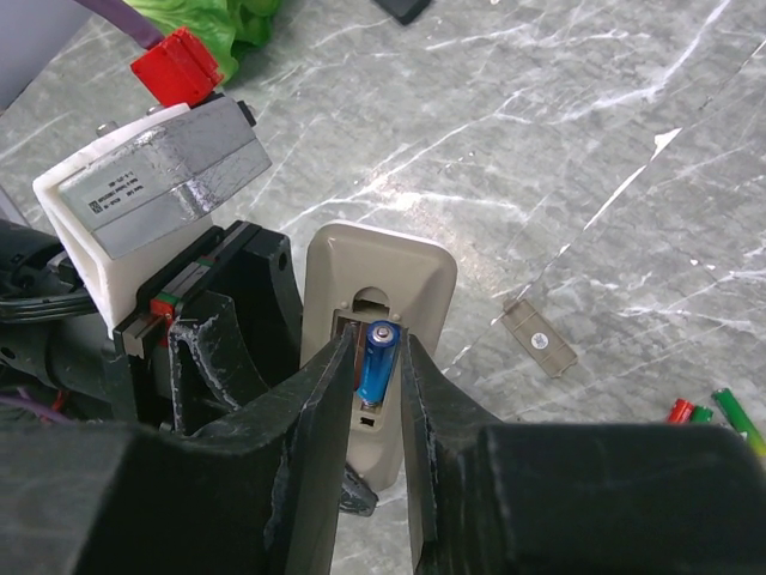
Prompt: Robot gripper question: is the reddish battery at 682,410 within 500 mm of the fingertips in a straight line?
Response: yes

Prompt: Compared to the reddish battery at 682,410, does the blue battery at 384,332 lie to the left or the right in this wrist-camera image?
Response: left

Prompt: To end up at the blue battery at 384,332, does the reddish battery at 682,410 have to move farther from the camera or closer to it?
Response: closer

